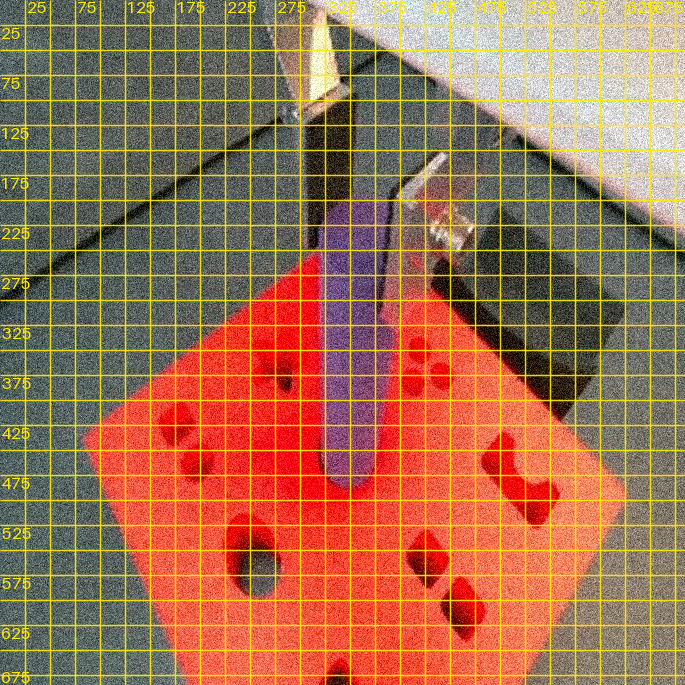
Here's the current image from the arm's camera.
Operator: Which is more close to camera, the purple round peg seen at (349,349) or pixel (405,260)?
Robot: pixel (405,260)
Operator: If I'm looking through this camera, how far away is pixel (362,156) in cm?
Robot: 45.7 centimeters
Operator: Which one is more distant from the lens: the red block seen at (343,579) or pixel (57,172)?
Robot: pixel (57,172)
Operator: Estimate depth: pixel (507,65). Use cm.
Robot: 6.3 centimeters
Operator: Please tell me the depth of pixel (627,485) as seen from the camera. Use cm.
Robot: 29.6 centimeters
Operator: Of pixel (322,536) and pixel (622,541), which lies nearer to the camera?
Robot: pixel (322,536)
